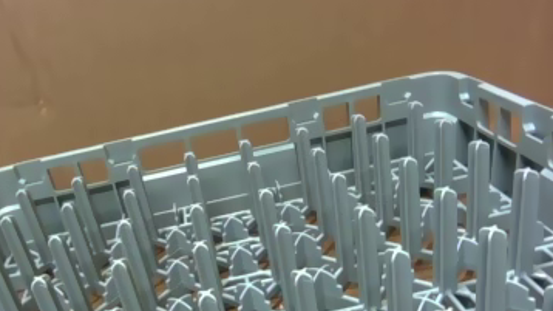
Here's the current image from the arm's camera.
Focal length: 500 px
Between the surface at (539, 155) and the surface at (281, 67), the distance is 29.0 cm.
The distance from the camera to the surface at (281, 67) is 59.9 cm.
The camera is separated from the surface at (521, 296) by 33.8 cm.
